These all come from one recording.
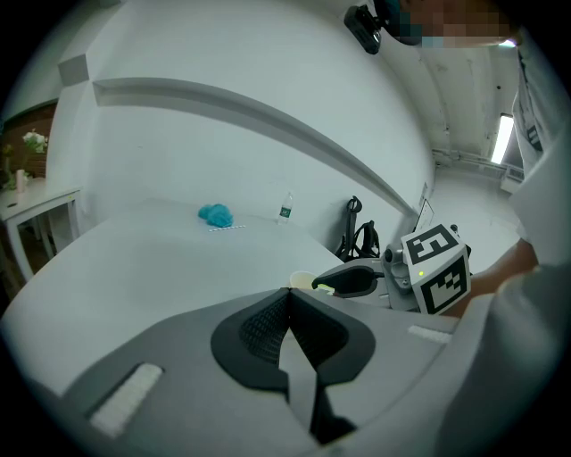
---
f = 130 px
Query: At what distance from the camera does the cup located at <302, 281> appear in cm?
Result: Its depth is about 27.0 cm.
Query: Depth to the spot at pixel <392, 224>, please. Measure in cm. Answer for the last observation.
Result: The camera is 202.0 cm from the spot at pixel <392, 224>.
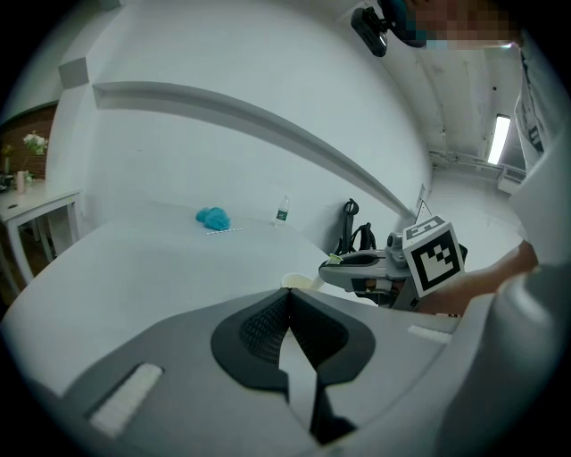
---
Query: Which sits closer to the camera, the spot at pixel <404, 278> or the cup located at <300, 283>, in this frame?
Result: The spot at pixel <404, 278>, I think.
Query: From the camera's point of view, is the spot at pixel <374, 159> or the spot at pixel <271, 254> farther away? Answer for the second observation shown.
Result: the spot at pixel <374, 159>
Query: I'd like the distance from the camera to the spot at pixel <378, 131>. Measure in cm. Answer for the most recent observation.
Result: 112.3 cm from the camera.
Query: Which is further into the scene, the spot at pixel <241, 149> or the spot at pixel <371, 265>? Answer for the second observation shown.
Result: That would be the spot at pixel <241, 149>.
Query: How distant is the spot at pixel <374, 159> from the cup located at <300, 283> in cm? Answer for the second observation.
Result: My estimate is 155.1 cm.
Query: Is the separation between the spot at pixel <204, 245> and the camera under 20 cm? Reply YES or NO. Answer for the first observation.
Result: NO
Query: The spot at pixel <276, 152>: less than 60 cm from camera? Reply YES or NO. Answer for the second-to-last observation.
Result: NO
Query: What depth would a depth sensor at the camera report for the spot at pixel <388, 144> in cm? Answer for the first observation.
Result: About 119.7 cm.
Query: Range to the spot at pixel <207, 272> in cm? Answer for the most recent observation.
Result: 31.6 cm from the camera.
